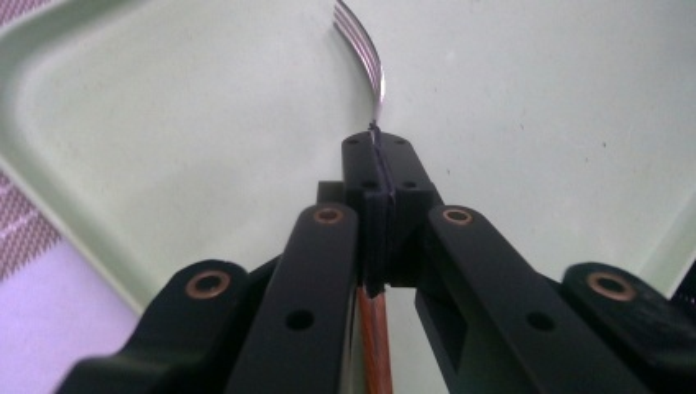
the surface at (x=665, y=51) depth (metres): 0.218
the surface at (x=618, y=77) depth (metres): 0.205
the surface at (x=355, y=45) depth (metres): 0.166
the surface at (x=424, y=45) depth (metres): 0.175
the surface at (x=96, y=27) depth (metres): 0.137
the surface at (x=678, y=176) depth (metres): 0.205
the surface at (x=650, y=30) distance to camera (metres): 0.217
